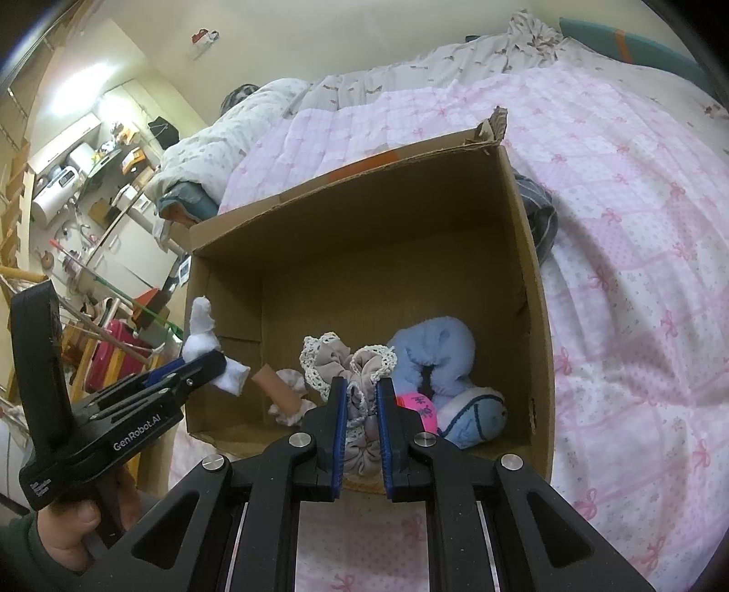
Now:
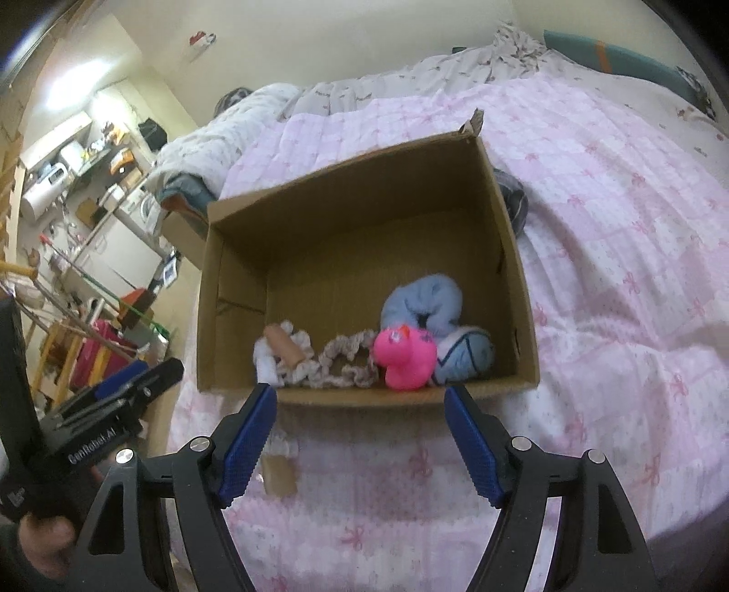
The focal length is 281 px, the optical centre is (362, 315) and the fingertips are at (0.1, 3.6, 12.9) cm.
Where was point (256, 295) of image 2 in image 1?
[250, 325]
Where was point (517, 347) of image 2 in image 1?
[533, 416]
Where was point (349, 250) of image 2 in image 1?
[349, 277]
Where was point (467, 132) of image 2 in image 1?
[486, 138]
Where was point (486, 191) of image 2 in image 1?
[509, 211]
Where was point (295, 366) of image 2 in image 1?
[290, 410]
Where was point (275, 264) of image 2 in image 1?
[271, 289]
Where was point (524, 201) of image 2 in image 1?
[553, 218]
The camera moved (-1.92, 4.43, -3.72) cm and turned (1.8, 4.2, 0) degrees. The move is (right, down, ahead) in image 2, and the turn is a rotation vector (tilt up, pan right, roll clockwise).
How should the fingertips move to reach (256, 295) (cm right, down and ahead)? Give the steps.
Same point in image 1: (250, 325)
Lens distortion: small
Corrected for the turn = (250, 325) rotated by (-1.8, -4.2, 0) degrees = (225, 334)
Parallax in y = 334 - 295 = 39 px
Pixels from centre = 334 - 315 = 19 px
Depth = (focal length × move down - pixels from centre × move ahead) / parallax = (281 × 4.43 - 19 × (-3.72)) / 39 = (1244.83 - (-70.68)) / 39 = 1315.51 / 39 = 33.7 cm
Right of the camera ≈ -13.3 cm
Down from the camera ≈ -2.6 cm
Offset = (right, down, depth) - fingertips = (-13.3, -2.6, 33.7) - (0.1, 3.6, 12.9) = (-13.4, -6.2, 20.8) cm
Between the fingers? no
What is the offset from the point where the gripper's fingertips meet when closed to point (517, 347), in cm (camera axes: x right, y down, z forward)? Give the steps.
Same point in image 1: (533, 416)
Lens distortion: too large to triangulate
Depth by eye ≈ 19.0 cm
Right of the camera ≈ 11.8 cm
Down from the camera ≈ 2.4 cm
Offset = (right, down, depth) - fingertips = (11.8, 2.4, 19.0) - (0.1, 3.6, 12.9) = (11.7, -1.2, 6.1) cm
Between the fingers? no
